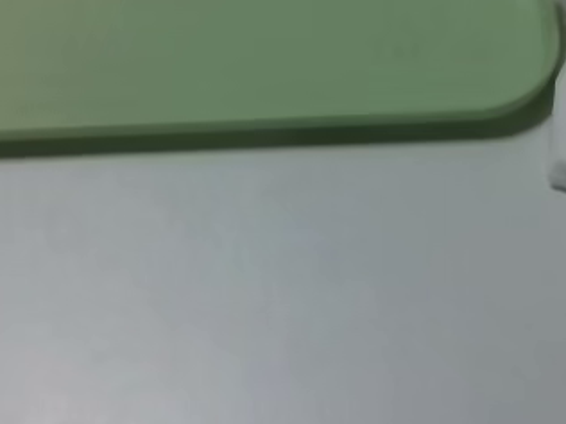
The image puts the spot at pixel x=269, y=313 at a depth of 328 millimeters.
Looking through the camera, the spot at pixel x=504, y=253 is about 329 millimeters away.
Along the camera's viewing axis, the spot at pixel x=301, y=174 is 348 millimeters out.
The spot at pixel x=432, y=131 lies at roughly 349 millimeters from the camera.
In this image, the depth of the spot at pixel x=126, y=115 is roughly 357 millimeters.
The distance between the lens and the spot at pixel x=212, y=108 is 354 millimeters.
